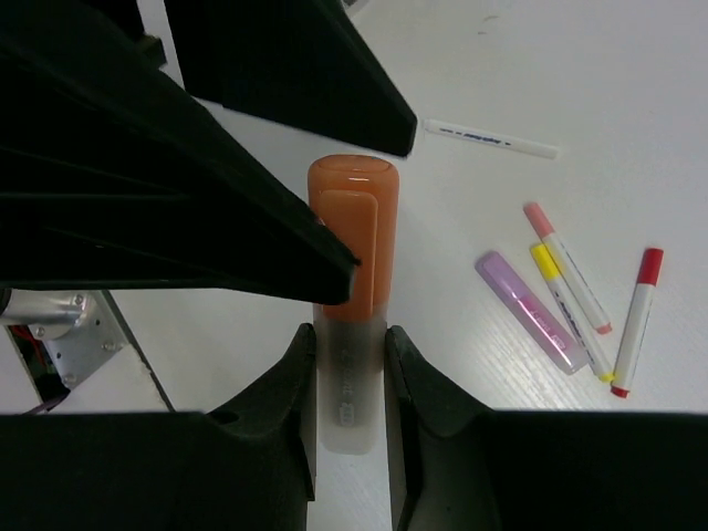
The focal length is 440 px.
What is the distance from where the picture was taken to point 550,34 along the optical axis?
1.290ft

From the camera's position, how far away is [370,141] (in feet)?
0.42

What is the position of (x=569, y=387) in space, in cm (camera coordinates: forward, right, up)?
(35.6, 17.0, -9.6)

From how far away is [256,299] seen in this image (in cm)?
43.1

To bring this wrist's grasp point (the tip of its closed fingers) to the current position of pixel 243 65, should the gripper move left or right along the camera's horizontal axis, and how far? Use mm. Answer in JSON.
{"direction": "left", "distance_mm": 31}

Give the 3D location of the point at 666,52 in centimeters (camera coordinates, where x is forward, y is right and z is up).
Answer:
(36.9, 26.1, 18.7)

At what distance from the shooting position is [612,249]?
1.181 ft

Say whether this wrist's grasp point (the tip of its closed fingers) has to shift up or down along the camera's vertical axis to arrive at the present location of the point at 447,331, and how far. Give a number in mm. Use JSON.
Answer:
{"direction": "down", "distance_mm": 32}

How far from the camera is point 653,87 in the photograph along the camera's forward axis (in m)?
0.37

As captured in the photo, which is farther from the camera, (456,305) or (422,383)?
(456,305)

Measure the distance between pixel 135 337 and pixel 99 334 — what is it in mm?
40

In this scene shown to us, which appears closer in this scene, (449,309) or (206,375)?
(449,309)

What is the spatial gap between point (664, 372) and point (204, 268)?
0.38 metres

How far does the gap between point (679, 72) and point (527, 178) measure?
152 millimetres

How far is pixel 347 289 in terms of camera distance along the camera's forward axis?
94 millimetres

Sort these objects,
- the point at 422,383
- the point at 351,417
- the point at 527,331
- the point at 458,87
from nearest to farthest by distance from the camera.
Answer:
the point at 422,383, the point at 351,417, the point at 527,331, the point at 458,87

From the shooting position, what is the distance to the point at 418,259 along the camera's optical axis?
1.303 ft

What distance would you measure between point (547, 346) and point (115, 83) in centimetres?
36.2

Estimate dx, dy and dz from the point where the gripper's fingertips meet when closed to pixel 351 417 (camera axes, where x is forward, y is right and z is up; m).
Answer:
(0.001, -0.001, -0.029)

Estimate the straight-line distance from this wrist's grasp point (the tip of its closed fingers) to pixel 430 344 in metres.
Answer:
0.25

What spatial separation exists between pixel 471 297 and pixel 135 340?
35.2cm

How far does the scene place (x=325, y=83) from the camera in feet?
0.39

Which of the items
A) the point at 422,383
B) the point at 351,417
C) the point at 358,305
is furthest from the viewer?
the point at 351,417

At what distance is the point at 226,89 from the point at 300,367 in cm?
8.8

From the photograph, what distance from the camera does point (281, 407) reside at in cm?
8.0

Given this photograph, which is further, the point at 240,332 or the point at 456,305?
the point at 240,332

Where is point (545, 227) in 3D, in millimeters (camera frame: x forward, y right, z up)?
(369, 156, 37)
